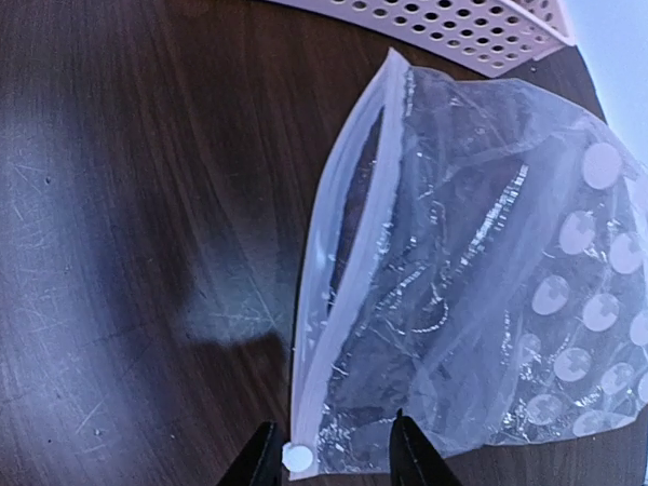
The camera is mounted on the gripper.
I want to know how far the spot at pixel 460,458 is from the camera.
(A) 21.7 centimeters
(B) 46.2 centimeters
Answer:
A
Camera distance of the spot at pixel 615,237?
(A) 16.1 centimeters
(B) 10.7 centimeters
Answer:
A
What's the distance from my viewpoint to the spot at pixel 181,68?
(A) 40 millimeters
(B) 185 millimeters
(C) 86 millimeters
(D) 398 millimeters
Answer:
B
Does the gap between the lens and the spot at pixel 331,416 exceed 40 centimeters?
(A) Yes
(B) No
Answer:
B
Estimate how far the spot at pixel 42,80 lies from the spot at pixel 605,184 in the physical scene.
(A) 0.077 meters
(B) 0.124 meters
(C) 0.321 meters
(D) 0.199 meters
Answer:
C
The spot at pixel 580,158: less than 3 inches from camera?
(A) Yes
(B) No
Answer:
B
